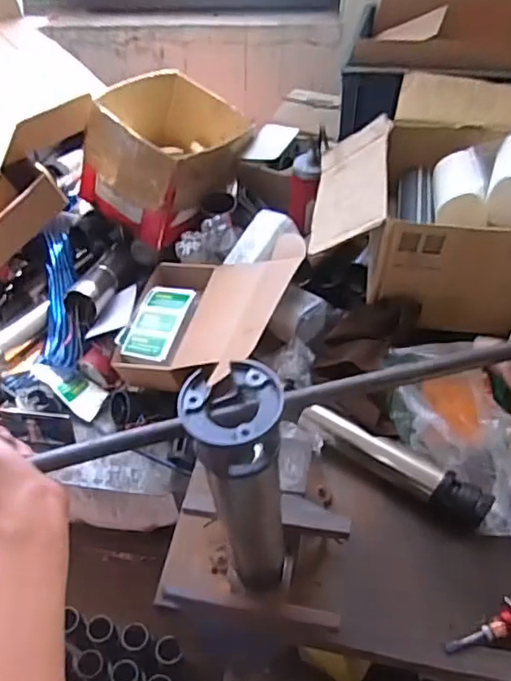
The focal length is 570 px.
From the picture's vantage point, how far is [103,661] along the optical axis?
103.3cm

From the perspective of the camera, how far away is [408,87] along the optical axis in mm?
1172

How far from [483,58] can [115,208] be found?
742mm

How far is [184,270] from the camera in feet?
4.003

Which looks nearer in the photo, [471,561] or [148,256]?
[471,561]

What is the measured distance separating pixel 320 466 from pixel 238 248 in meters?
0.506

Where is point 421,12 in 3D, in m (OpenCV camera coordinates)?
(0.331, -0.647, 1.356)

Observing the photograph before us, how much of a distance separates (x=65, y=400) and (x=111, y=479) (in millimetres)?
200

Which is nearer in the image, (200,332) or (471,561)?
(471,561)

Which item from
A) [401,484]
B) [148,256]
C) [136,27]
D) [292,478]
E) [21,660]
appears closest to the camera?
[21,660]

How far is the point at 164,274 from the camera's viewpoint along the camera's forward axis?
1.222 meters

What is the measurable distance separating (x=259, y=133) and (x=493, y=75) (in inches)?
19.00

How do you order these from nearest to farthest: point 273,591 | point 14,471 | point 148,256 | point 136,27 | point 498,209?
1. point 14,471
2. point 273,591
3. point 498,209
4. point 148,256
5. point 136,27

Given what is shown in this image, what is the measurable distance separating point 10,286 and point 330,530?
1.043 m

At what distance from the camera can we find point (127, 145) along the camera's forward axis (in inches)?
47.33

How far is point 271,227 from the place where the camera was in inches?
46.68

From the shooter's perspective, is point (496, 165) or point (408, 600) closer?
point (408, 600)

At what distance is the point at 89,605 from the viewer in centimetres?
146.6

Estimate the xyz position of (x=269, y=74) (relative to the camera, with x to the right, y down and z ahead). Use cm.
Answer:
(2.7, -66.3, 164.3)

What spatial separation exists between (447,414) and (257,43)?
1.139m

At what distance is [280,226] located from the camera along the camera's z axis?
1.183m

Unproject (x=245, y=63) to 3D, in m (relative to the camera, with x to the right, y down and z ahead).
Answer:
(-0.034, -0.687, 1.637)

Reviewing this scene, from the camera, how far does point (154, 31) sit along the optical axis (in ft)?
5.346
